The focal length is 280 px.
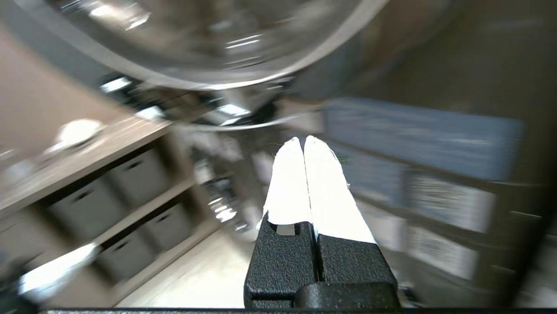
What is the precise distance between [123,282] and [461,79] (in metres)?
2.01

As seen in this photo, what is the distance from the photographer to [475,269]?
1.574ft

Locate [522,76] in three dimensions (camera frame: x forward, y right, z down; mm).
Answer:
(290, 249, -84)

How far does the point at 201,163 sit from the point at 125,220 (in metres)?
0.68

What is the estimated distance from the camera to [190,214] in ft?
6.66

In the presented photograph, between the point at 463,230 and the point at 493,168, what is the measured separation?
0.440 ft

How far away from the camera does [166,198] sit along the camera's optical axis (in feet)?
5.61

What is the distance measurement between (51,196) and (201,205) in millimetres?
803

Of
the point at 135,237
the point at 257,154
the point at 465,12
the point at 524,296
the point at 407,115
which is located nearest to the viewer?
the point at 465,12

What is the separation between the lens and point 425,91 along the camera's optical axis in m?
0.36

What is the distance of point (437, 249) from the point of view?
1.681 ft

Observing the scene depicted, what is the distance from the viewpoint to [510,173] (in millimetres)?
351

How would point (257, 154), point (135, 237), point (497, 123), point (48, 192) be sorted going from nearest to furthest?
point (497, 123) < point (257, 154) < point (48, 192) < point (135, 237)

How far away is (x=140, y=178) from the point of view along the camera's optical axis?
1595mm

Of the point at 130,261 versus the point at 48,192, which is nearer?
the point at 48,192

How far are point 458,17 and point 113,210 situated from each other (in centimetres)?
171.4

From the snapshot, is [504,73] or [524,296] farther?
[524,296]

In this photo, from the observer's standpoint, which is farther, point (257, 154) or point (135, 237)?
point (135, 237)

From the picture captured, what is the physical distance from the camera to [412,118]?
1.302 ft

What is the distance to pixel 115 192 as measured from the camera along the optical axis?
152.1 centimetres

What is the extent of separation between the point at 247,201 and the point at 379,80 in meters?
0.83

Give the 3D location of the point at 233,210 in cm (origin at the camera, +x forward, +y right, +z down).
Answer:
(131.8, -22.3, 24.3)

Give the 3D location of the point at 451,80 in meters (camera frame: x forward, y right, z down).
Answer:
(0.337, 0.203, -0.092)
